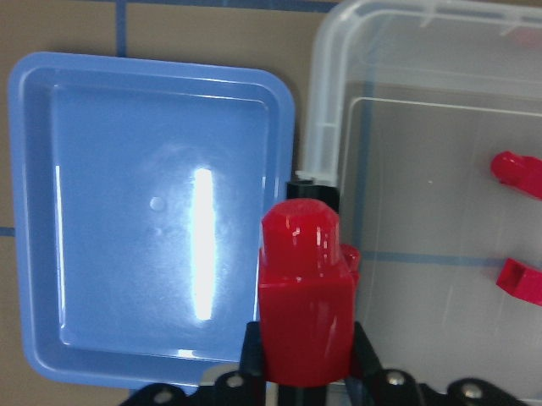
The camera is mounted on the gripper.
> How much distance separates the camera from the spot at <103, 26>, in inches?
Depth: 14.6 inches.
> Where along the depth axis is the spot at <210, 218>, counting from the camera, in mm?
Somewhere near 402 millimetres.
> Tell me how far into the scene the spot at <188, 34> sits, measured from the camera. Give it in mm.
It's about 370 millimetres away.
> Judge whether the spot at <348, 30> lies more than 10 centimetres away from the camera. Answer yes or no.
Yes.
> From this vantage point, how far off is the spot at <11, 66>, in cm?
Somewhere near 38.0 centimetres.
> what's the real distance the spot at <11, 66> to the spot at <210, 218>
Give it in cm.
24.3 centimetres
